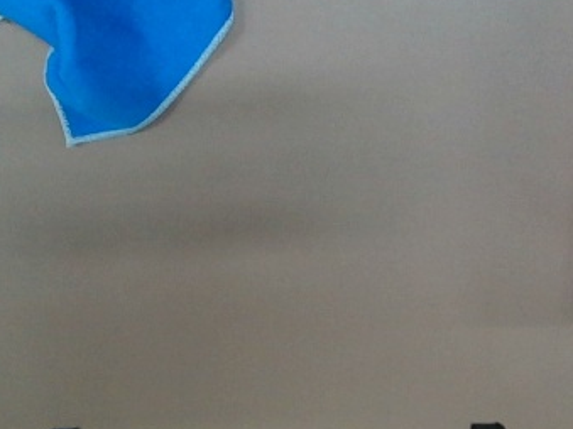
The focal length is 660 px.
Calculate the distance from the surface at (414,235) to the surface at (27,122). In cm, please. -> 35.6 cm
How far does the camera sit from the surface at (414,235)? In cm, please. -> 58.8 cm
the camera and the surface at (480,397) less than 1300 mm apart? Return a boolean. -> True
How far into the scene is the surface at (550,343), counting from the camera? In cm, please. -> 61.3 cm
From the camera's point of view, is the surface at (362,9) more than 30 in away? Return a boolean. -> False
